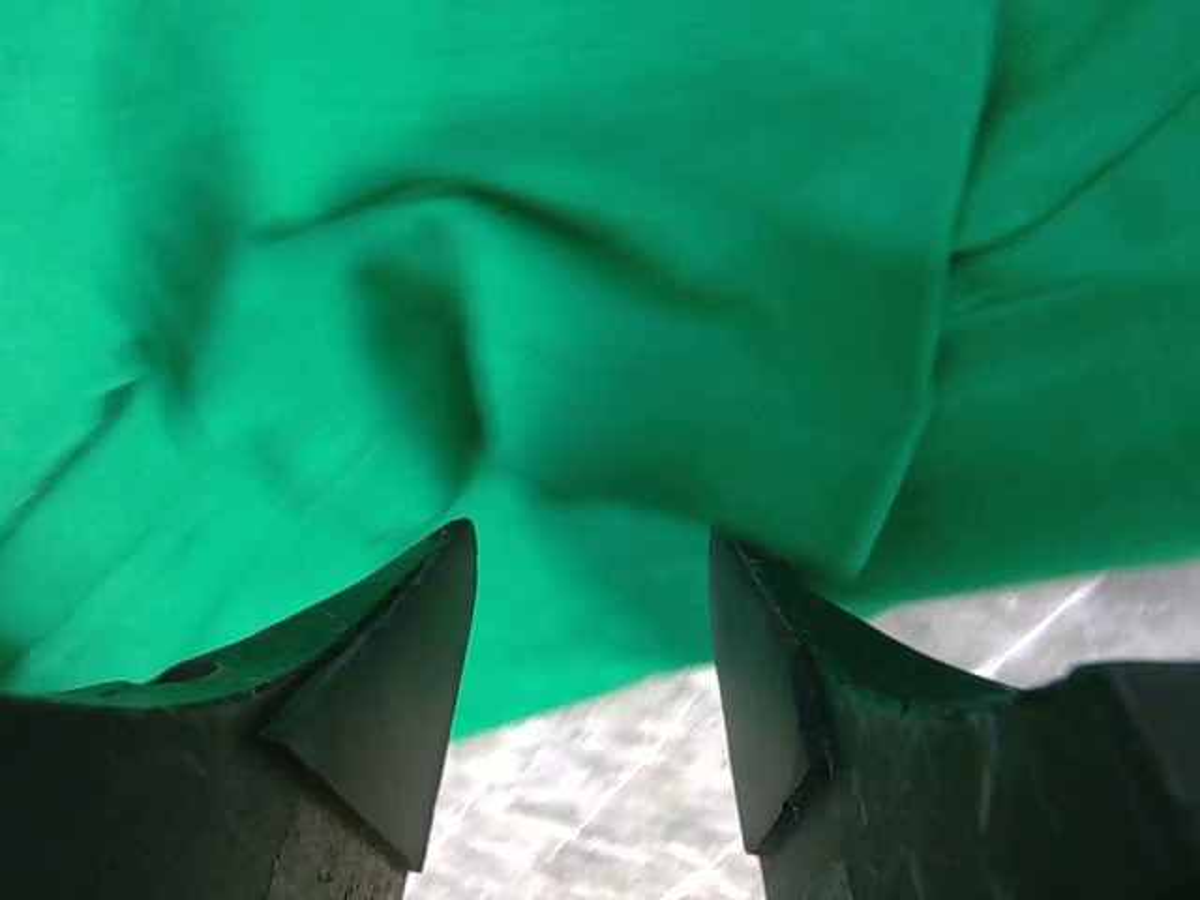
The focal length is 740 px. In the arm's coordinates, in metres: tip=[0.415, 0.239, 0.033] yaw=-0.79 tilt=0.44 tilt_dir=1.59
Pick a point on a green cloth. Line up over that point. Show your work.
Green cloth: at (827, 280)
Spot straight below the gripper: (599, 520)
Offset right in the image ≈ 0.038 m
Offset up in the image ≈ 0.054 m
Image right, in the arm's axes = (cos(yaw), sin(yaw)) = (cos(-0.79), sin(-0.79)) = (0.704, -0.710)
Image up, in the arm's axes = (-sin(yaw), cos(yaw)) = (0.710, 0.704)
Move = offset right × image right + offset up × image up = 0.038 × (0.704, -0.710) + 0.054 × (0.710, 0.704) = (0.065, 0.011) m
Target = tip + move = (0.415, 0.239) + (0.065, 0.011) = (0.480, 0.250) m
Distance to move = √(0.065² + 0.011²) = 0.066 m
Lined up already (within 0.02 m)? 0.066 ≥ 0.02, so no
